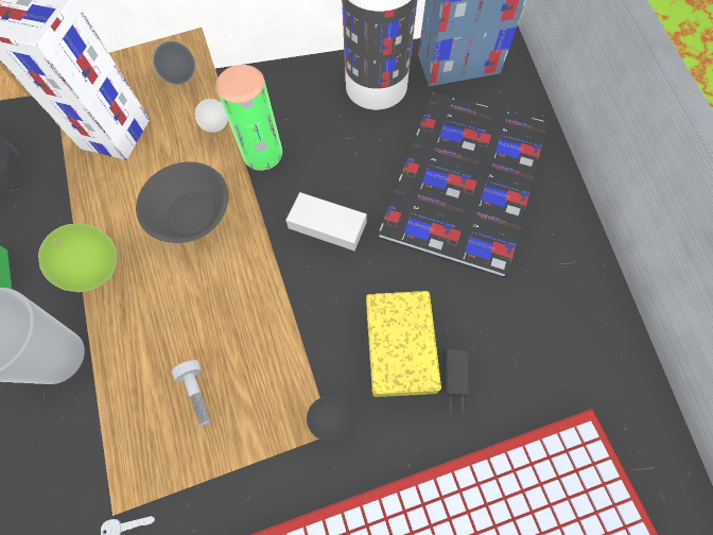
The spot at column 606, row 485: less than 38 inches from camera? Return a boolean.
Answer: True
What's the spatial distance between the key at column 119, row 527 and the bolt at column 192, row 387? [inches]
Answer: 5.8
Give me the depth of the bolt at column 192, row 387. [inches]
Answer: 19.2
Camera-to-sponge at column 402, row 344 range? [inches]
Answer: 19.4
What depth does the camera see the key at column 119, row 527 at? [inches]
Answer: 18.0
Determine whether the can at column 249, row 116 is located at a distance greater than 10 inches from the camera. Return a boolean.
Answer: True
